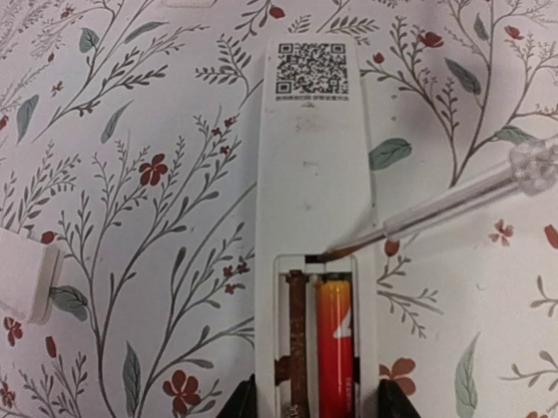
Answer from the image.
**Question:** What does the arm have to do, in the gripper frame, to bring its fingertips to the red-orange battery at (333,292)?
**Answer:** 0.4 cm right, 2.9 cm up, 1.4 cm forward

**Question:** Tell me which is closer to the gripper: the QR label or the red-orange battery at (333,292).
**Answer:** red-orange battery

